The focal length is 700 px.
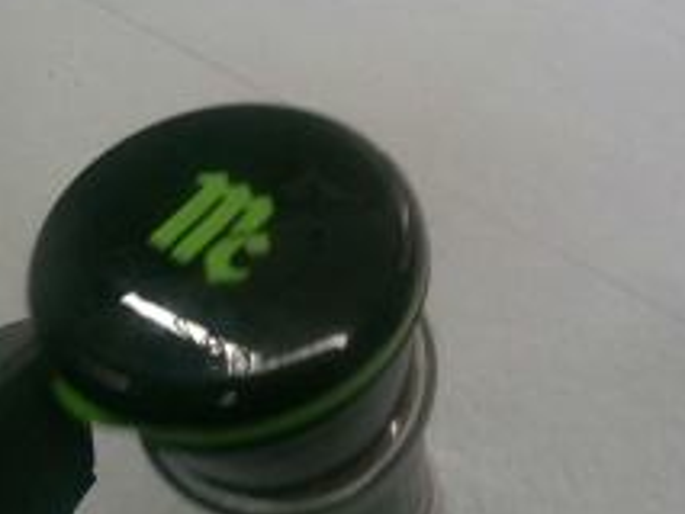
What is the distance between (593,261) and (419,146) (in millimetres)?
65

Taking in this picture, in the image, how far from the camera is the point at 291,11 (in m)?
0.263

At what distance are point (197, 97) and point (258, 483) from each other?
186 millimetres

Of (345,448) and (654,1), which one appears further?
(654,1)

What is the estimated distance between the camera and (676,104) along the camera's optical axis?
0.705 ft

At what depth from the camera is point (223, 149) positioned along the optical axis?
3.05 inches

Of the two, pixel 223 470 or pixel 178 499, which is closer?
pixel 223 470

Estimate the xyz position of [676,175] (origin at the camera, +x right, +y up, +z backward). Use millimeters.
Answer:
(97, 24, -200)

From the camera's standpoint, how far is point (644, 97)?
0.218 meters

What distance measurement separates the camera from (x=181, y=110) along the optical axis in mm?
242

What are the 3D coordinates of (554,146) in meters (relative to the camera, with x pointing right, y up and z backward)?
(0.065, 0.034, -0.212)

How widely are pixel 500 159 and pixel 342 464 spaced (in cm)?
14.9

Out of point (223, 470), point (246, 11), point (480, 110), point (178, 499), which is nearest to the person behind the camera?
point (223, 470)

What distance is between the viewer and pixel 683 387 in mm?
166

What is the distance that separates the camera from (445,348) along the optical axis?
0.179 meters

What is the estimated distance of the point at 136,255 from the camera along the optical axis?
0.070 m
